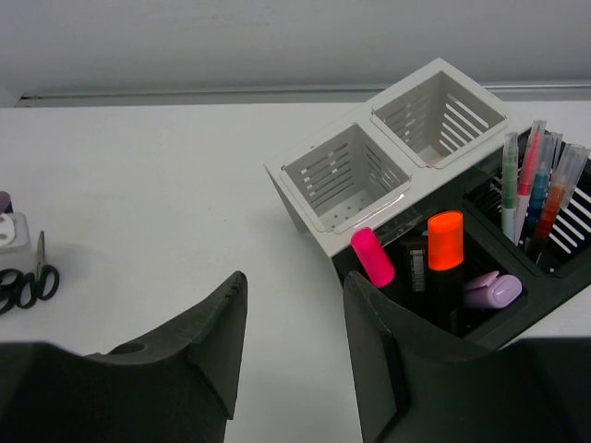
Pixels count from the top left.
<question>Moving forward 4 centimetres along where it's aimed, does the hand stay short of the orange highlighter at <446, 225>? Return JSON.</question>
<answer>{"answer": true}</answer>
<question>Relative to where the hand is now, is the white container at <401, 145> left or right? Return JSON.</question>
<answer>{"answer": "right"}</answer>
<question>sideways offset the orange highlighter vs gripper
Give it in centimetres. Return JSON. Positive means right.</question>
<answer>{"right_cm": 9.2}</answer>
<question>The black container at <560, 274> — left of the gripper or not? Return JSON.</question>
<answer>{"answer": false}</answer>
